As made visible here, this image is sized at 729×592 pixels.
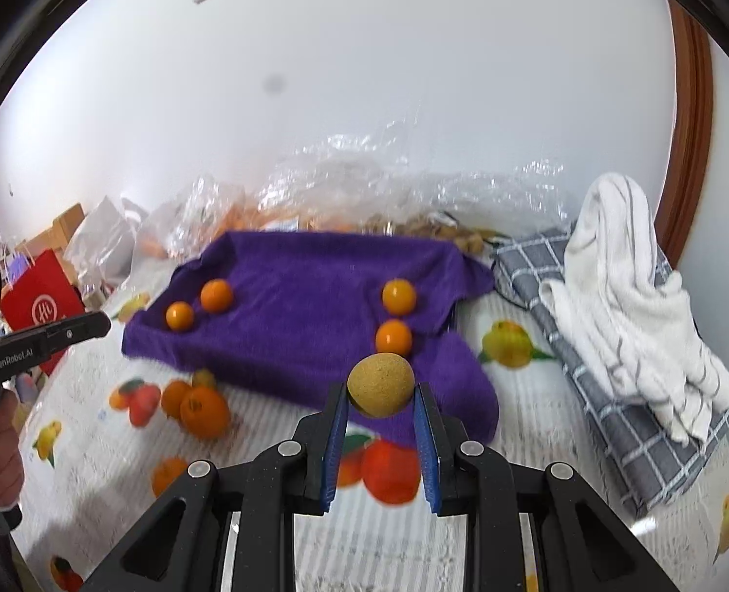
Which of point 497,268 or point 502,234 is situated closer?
point 497,268

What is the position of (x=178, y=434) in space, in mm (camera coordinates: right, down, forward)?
(-164, 116, 204)

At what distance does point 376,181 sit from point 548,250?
238 mm

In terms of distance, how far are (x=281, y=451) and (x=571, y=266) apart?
0.324m

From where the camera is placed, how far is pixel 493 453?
6.8cm

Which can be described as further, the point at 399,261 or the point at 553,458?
the point at 399,261

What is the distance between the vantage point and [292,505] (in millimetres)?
60

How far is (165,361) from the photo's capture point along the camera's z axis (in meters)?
0.263

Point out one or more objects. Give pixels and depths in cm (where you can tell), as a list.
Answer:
- white towel (633, 296): 17.0 cm
- checked cloth (633, 452)
- round tan fruit (380, 383): 10.8 cm

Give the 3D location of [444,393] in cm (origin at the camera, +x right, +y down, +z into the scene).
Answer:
(5.2, 6.3, 18.3)

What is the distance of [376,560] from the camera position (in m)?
0.129

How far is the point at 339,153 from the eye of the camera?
0.389 meters

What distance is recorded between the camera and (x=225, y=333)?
28.8 cm

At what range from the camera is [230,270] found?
38.6cm

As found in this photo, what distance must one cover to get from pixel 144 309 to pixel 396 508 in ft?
1.059

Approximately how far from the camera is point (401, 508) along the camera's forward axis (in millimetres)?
157

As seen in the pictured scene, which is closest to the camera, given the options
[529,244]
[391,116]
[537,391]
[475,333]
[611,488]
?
[611,488]

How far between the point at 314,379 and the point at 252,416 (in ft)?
0.226
